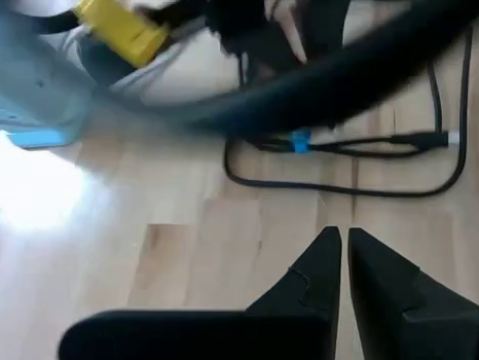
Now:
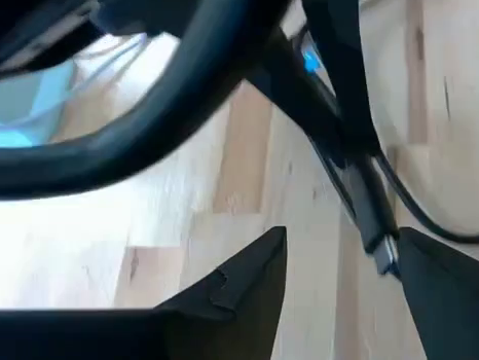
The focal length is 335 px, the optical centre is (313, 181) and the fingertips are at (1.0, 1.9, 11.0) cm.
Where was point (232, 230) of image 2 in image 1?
[237, 212]
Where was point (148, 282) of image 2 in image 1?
[167, 253]
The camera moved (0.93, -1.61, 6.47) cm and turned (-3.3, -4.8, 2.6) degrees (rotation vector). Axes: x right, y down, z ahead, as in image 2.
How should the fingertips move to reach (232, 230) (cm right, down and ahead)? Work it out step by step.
Match in image 1: (237, 212)
Lens distortion: small
Without the rotation = (237, 212) rotated by (3.3, 4.8, -2.6) degrees = (267, 195)
Disparity in x = 267 − 232 = 35 px
Pixels from centre = 267 − 313 = -46 px
Depth = (focal length × move right − pixels from centre × move ahead) ÷ disparity = (335 × 0.93 − (-46) × 6.47) ÷ 35 = (311.55 − (-297.62)) ÷ 35 = 609.17 ÷ 35 = 17.4 cm
Right of the camera = (x − centre x) × depth ÷ focal length = (232 − 313) × 17.4 ÷ 335 = -4.2 cm
Down from the camera = (y − centre y) × depth ÷ focal length = (230 − 181) × 17.4 ÷ 335 = 2.5 cm
Offset = (right, down, depth) − fingertips = (-4.2, 2.5, 17.4) − (1.0, 1.9, 11.0) = (-5.2, 0.6, 6.4) cm
Between the fingers? no
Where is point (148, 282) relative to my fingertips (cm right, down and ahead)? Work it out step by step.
Match in image 1: (167, 253)
Lens distortion: small
Without the rotation = (167, 253) rotated by (3.3, 4.8, -2.6) degrees = (203, 237)
Disparity in x = 203 − 148 = 55 px
Pixels from centre = 203 − 313 = -110 px
Depth = (focal length × move right − pixels from centre × move ahead) ÷ disparity = (335 × 0.93 − (-110) × 6.47) ÷ 55 = (311.55 − (-711.7)) ÷ 55 = 1023.25 ÷ 55 = 18.6 cm
Right of the camera = (x − centre x) × depth ÷ focal length = (148 − 313) × 18.6 ÷ 335 = -9.2 cm
Down from the camera = (y − centre y) × depth ÷ focal length = (282 − 181) × 18.6 ÷ 335 = 5.6 cm
Offset = (right, down, depth) − fingertips = (-9.2, 5.6, 18.6) − (1.0, 1.9, 11.0) = (-10.2, 3.7, 7.6) cm
Between the fingers? no
